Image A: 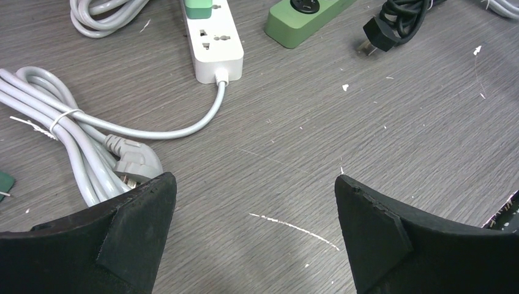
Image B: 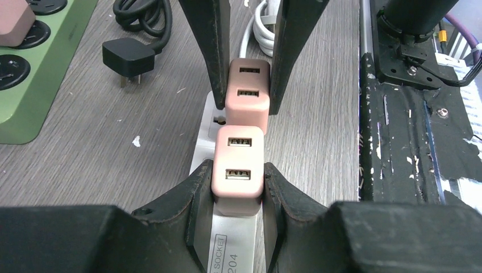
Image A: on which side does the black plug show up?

right

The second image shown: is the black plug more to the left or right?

left

